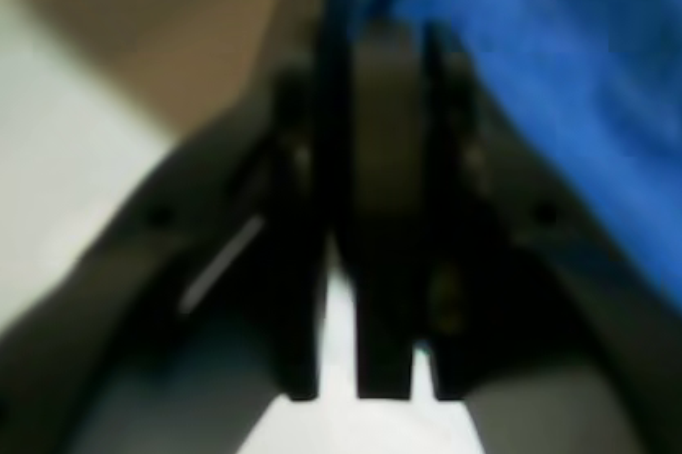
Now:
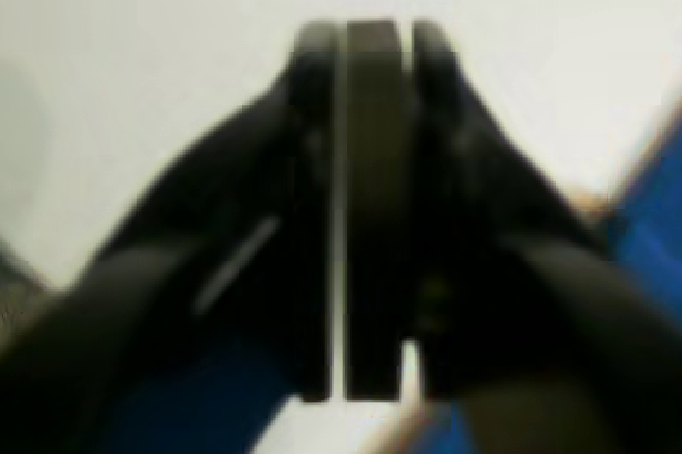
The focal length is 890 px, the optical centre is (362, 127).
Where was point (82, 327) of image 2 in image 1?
on the gripper
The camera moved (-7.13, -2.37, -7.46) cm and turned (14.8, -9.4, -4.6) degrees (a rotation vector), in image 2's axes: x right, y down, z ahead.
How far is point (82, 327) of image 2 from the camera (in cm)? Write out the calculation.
Same point in image 1: it moves with the camera, so can't triangulate
Depth by eye ≈ 7.1 cm
